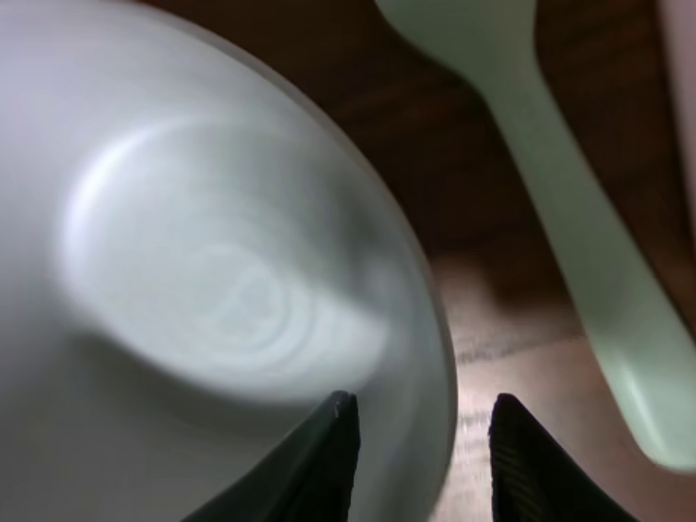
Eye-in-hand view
What horizontal-and-vertical displacement aligns the gripper with the spoon at (473, 34), in centimeters? Leave out the unit. Count right and down as positive.
+1.1, -7.3
Which side of the fingers is the white bowl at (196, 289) on, and how far over, in centimeters? Leave out the unit. Use signs: + is right.
-5.5
How far is it, along the gripper's heading, from the fingertips to the spoon at (473, 34), in centimeters? Leave out the unit.
3.8
